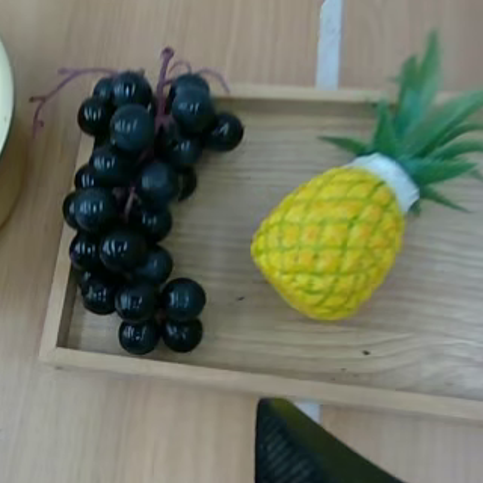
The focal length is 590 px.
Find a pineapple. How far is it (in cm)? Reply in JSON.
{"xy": [326, 245], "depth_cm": 24.1}
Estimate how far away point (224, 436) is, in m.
0.29
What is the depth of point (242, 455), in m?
0.29
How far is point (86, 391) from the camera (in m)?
0.31
